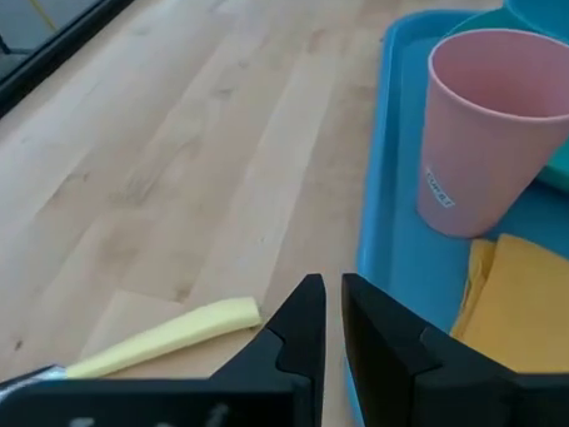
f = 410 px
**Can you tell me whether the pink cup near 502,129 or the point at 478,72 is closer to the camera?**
the pink cup near 502,129

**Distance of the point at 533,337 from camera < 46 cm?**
yes

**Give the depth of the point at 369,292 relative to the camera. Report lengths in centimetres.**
about 9.1 cm

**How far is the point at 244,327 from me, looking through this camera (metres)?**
about 0.236 m

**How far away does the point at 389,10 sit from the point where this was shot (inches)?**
about 18.9 in

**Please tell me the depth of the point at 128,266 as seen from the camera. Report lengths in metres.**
about 0.270 m

